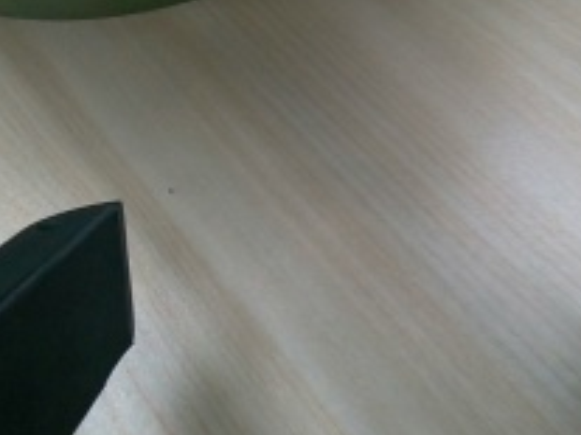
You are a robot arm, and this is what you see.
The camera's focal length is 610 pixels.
(1) Determine the additional camera distance of point (141,77) over point (475,178).
Solution: 2.4 cm
(2) Guess how far point (478,51) is from the lens.
Solution: 14.3 cm
(3) What's the depth of point (467,214) in this frame?
Solution: 12.6 cm
(4) distance from point (290,296) to point (141,77)?
Solution: 6.8 cm
(5) Give the range difference of point (189,110) relative to point (290,296).
Solution: 2.3 cm
